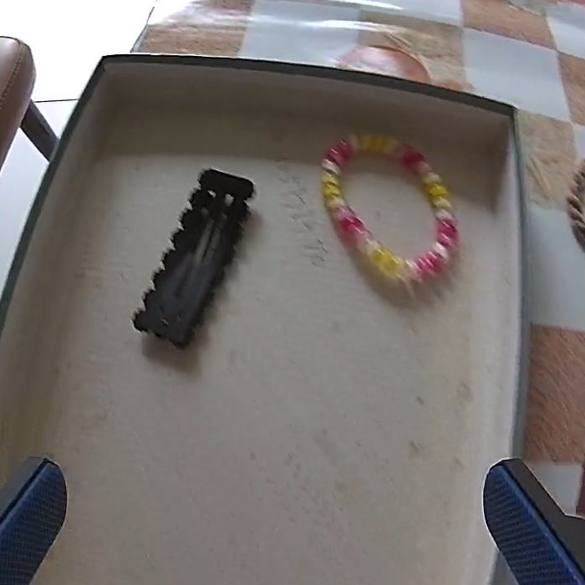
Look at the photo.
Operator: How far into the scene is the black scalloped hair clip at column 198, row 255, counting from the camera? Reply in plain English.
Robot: Estimated at 8.8 inches.
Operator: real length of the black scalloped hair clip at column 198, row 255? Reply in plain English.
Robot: It's about 3.2 inches long.
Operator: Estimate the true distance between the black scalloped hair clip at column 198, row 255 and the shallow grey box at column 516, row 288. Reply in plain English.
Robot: They're about 5.3 inches apart.
